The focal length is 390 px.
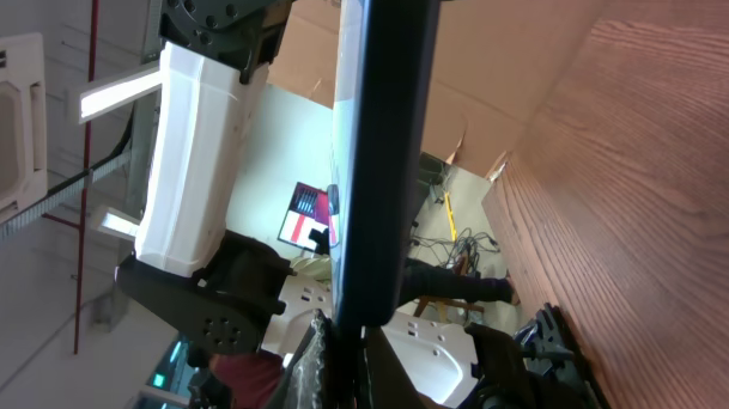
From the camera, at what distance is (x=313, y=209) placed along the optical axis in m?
3.70

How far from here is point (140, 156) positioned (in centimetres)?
413.7

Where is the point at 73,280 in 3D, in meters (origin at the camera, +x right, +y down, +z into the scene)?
(-3.561, 0.930, 4.666)

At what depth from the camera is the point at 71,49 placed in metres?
3.40

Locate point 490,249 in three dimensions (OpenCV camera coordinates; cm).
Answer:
(83.7, 29.8, 260.4)

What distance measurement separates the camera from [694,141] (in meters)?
0.43

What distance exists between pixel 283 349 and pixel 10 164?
11.201 ft

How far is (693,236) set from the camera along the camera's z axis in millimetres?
391

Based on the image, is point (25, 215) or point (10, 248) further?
point (10, 248)

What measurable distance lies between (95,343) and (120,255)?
1.17 metres

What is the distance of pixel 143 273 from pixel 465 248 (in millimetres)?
2784

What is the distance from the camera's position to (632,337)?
0.41 meters

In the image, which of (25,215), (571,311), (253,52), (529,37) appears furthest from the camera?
(25,215)

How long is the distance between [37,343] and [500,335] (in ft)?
19.09

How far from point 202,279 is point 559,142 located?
2.057 feet

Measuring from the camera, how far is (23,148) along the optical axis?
2751 mm

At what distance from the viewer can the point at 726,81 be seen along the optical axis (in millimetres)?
423

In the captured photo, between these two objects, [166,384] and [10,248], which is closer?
[10,248]

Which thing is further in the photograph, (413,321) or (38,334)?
(38,334)

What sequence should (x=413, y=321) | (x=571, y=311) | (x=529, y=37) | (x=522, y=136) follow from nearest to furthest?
(x=413, y=321)
(x=571, y=311)
(x=529, y=37)
(x=522, y=136)

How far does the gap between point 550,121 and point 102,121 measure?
431.9 centimetres

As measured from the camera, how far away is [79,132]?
12.328 feet

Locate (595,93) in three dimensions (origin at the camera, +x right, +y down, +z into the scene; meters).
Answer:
(0.382, -0.183, 0.641)
